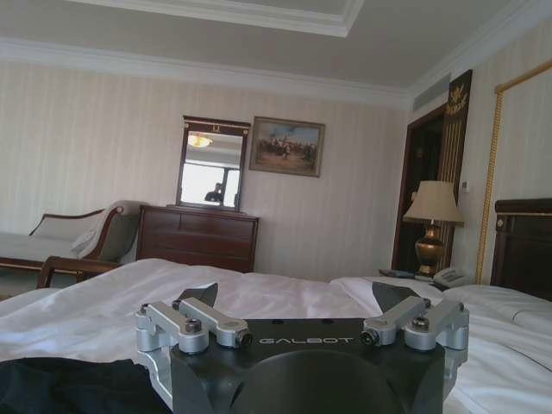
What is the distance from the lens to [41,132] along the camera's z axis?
3542 mm

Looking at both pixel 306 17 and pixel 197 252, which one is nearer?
pixel 306 17

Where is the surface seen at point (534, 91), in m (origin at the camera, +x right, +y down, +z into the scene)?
(1.477, -0.686, 1.946)

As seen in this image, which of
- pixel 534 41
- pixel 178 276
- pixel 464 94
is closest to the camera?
pixel 178 276

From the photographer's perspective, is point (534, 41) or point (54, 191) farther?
point (54, 191)

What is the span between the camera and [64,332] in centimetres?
83.0

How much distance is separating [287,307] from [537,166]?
1.628 m

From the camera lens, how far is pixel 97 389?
517mm

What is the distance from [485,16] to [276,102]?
1.969 meters

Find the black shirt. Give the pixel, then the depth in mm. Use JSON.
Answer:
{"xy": [70, 383], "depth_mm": 525}

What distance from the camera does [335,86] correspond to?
3690 millimetres

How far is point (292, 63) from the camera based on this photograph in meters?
3.357

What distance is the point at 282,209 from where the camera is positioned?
12.083 feet

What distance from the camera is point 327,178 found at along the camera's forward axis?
3.700m

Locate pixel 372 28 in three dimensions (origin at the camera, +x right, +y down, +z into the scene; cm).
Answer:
(73.0, -140.9, 260.6)

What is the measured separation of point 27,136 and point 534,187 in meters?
4.405

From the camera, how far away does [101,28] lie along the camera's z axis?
3063 millimetres

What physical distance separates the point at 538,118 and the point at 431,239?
98.3 centimetres
